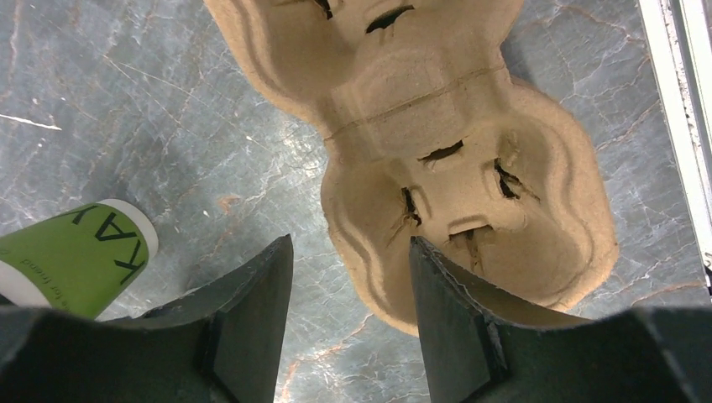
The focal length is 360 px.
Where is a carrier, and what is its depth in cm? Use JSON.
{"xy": [437, 110], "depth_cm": 13.2}
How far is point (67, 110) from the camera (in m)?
0.26
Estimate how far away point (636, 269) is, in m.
0.22
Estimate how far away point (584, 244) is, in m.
0.14
